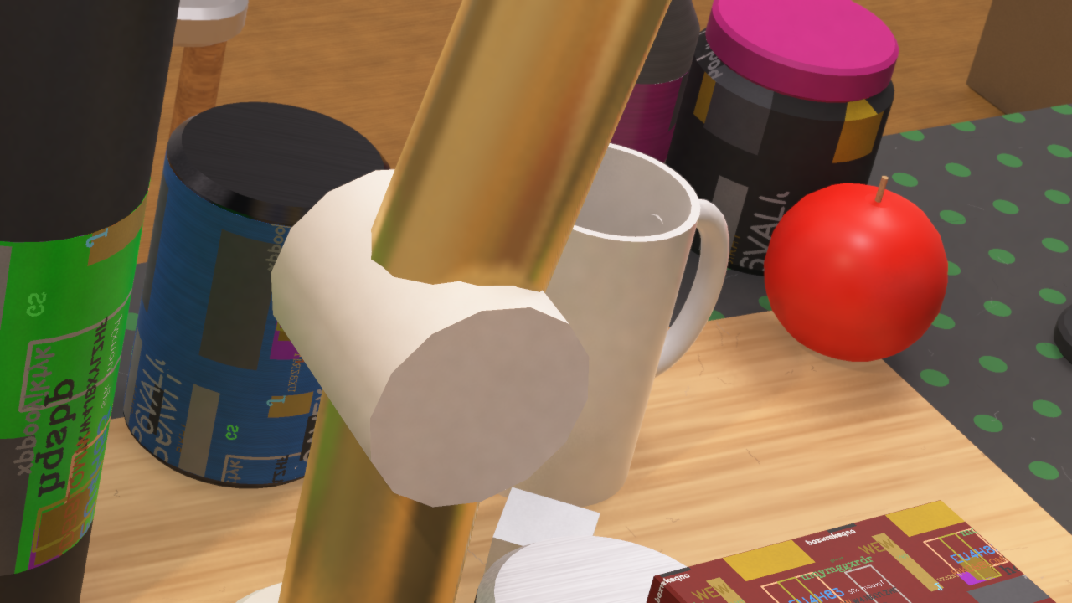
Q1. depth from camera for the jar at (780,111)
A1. 1.171 metres.

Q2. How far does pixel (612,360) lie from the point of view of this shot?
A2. 1.019 metres.

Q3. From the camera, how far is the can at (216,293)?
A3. 0.978 metres.

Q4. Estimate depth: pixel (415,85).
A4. 3.036 metres.

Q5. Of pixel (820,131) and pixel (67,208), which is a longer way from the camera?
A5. Pixel (820,131).

